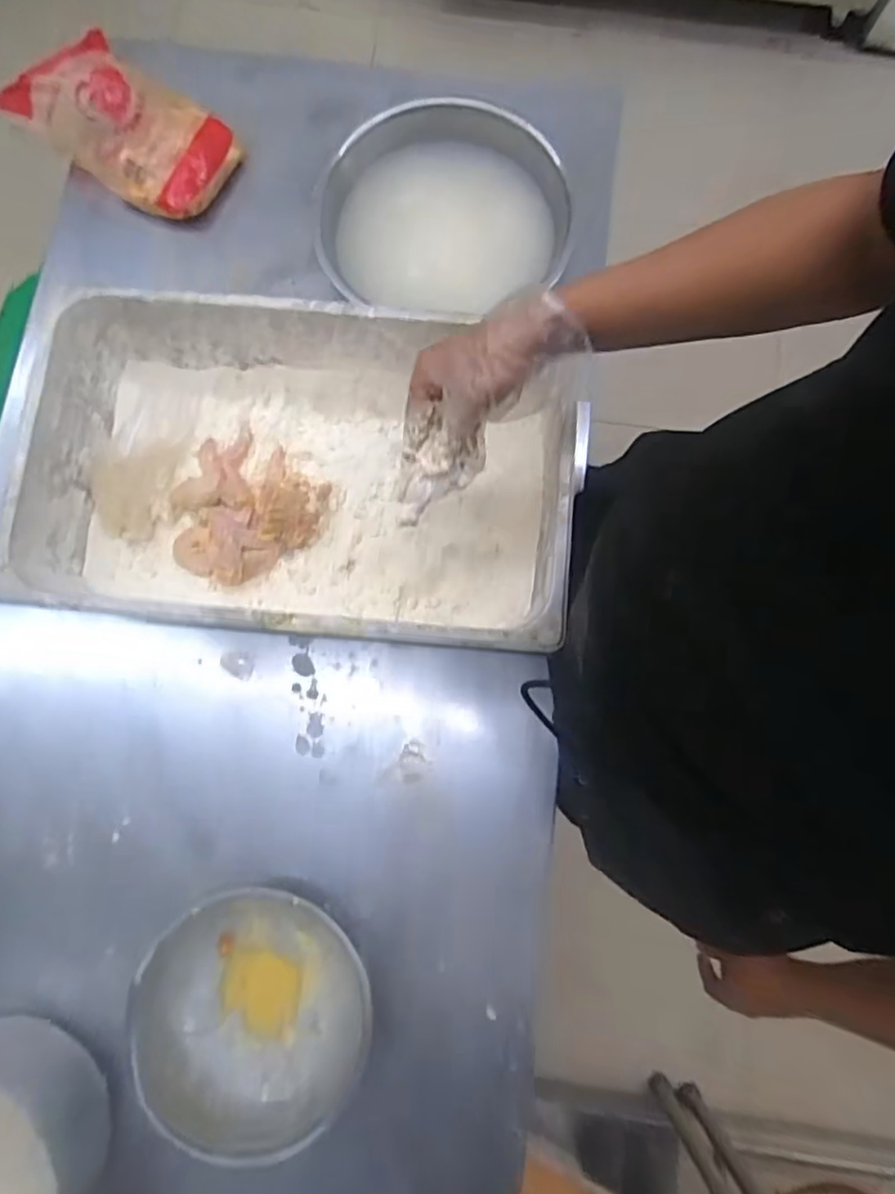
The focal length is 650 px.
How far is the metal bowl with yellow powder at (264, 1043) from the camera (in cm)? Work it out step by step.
Edges: (249, 888), (249, 1166)
Actual span ≈ 27.3 cm
Span in the image = 1166 − 888 = 278 px
Depth = focal length × actual span ÷ span in the image = 650 × 27.3 ÷ 278 = 63.8 cm
